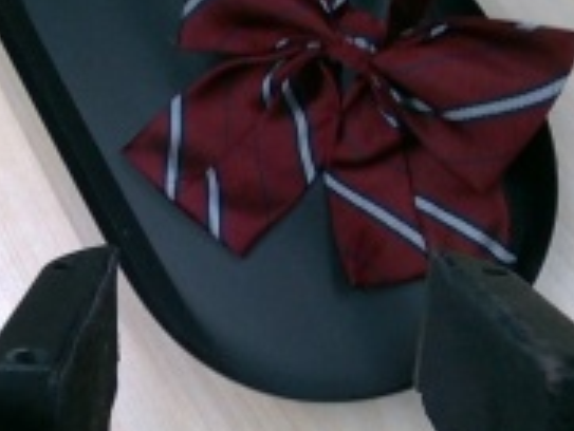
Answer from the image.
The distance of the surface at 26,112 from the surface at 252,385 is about 144 millimeters.
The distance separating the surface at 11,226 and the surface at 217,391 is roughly 104 millimeters.
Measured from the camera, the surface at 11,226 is 264 millimeters away.
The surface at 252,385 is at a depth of 247 millimeters.
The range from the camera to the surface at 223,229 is 260 millimeters.
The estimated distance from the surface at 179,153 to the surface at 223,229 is 35 millimeters.
